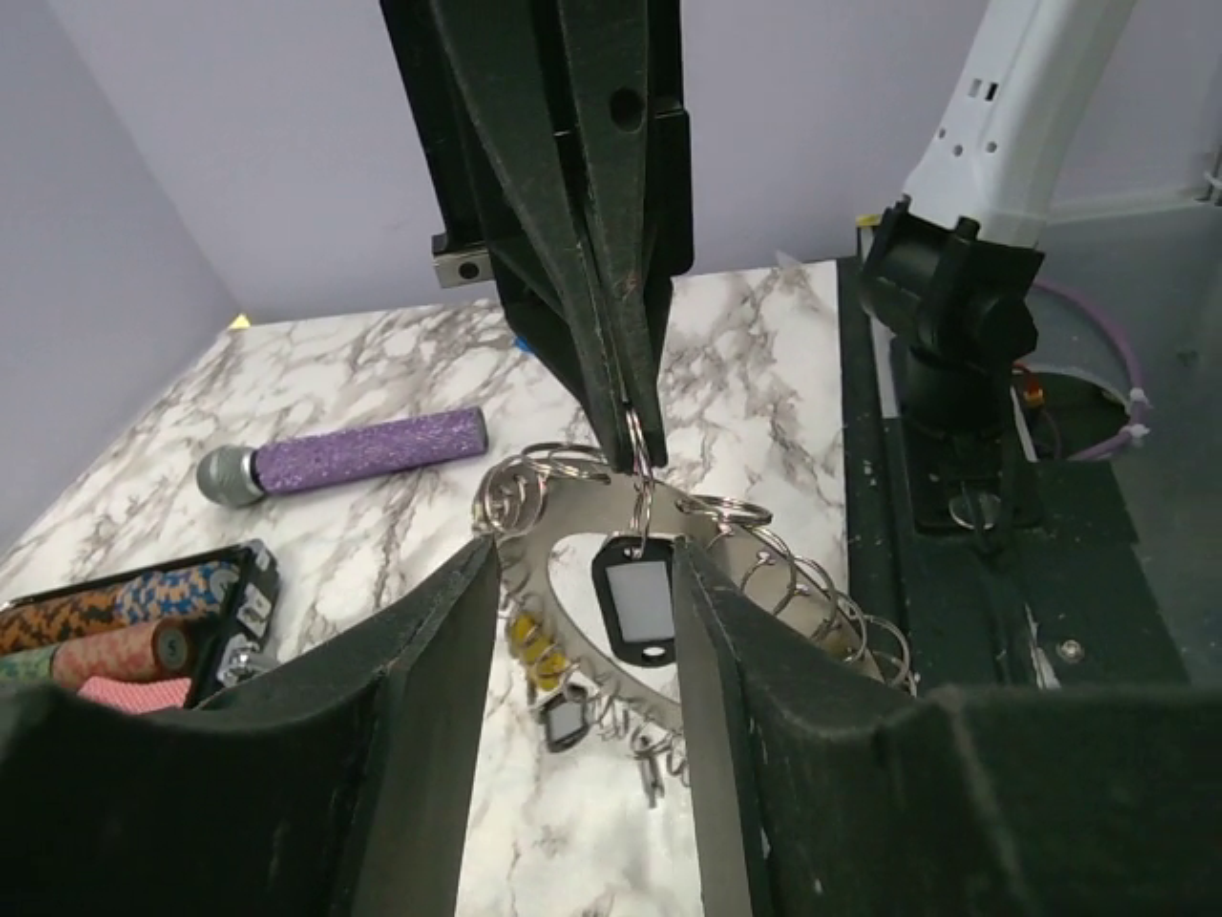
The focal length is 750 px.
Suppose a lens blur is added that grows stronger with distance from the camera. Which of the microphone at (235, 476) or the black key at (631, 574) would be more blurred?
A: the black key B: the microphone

B: the microphone

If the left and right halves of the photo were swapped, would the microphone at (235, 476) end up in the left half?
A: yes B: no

B: no

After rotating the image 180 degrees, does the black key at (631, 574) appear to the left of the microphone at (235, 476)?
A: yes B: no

A: yes

